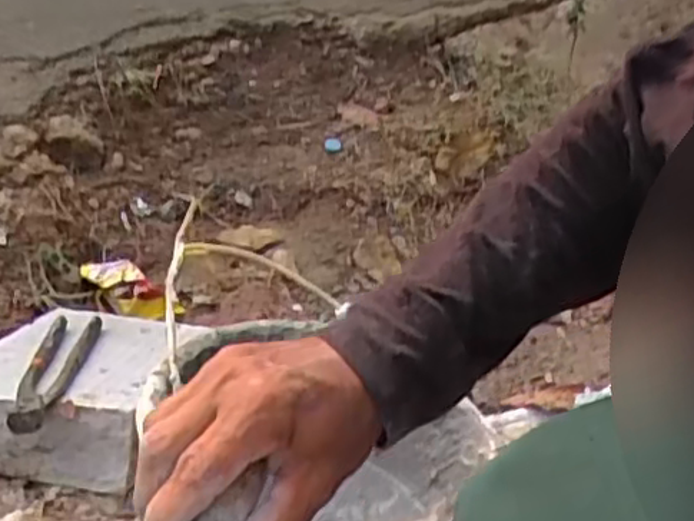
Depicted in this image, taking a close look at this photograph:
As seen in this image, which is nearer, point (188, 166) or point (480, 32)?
point (188, 166)

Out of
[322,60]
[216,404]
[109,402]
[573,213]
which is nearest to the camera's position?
[216,404]

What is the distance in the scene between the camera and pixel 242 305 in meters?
1.114

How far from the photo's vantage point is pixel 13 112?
123.9 cm

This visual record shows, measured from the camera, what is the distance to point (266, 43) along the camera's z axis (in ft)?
5.142

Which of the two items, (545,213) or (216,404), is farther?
(545,213)

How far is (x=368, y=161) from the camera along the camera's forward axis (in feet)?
4.488

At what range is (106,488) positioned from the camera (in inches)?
29.89

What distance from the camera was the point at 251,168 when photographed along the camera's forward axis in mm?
1348

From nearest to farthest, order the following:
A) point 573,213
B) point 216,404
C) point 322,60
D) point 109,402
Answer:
point 216,404 < point 573,213 < point 109,402 < point 322,60

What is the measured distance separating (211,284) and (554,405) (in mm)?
457

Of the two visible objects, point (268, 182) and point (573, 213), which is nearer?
point (573, 213)

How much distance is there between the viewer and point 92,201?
119.8 centimetres

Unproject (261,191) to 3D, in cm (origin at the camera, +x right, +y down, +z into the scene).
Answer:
(-12.9, -10.4, 131.0)

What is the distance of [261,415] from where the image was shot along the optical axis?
0.352m

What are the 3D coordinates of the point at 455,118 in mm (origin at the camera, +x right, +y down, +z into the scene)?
(187, -245, 1480)

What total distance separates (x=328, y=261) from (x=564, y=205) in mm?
816

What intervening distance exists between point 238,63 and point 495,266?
119.5 centimetres

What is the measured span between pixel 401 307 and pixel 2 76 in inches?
42.52

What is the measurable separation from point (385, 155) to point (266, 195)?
210 millimetres

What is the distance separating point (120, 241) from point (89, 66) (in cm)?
35.3

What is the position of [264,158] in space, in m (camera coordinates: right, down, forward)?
(-0.131, -0.162, 1.380)

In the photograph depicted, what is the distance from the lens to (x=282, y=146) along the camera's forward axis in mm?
1417
